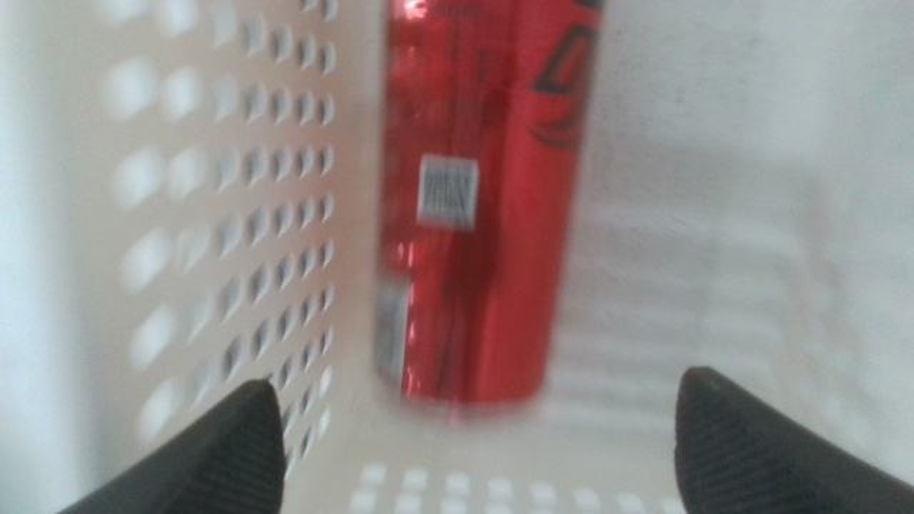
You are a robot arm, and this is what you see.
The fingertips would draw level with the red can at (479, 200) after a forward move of 8 cm.
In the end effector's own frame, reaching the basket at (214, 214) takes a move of 6 cm to the left, 2 cm up and 5 cm forward.
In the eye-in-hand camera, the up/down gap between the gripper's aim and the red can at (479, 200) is 2 cm up.
